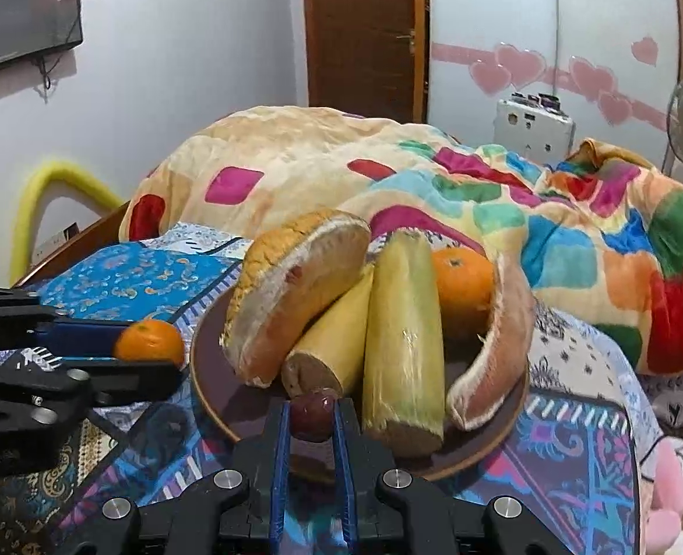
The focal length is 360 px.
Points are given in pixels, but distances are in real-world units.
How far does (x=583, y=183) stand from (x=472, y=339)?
86.8 centimetres

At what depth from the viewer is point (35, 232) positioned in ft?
2.997

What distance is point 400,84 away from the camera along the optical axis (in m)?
2.285

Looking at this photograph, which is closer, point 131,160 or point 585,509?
point 585,509

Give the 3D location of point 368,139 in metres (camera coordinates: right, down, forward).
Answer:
(0.068, -0.324, 0.804)

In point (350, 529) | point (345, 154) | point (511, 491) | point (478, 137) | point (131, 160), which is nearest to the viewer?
point (350, 529)

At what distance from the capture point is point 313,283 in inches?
6.56

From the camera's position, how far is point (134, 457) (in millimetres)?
143

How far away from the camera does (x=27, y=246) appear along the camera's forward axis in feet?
2.872

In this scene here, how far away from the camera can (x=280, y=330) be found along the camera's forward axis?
0.155 m

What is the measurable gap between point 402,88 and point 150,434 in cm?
263.1

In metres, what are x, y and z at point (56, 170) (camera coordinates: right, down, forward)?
(-0.971, -0.417, 0.929)

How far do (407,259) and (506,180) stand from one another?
2.381 feet

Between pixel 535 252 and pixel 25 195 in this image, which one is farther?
pixel 25 195

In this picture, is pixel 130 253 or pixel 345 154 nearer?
pixel 130 253

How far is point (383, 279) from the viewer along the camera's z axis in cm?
17.6

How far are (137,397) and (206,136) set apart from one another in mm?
709

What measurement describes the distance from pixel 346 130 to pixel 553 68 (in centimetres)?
144.3

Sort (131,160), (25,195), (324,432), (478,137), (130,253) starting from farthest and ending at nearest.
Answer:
(478,137), (131,160), (25,195), (130,253), (324,432)

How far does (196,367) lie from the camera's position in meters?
0.171

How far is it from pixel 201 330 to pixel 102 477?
0.337 feet

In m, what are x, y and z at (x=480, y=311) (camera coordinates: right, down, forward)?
(0.079, 0.017, 0.193)

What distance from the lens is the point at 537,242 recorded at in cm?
43.9
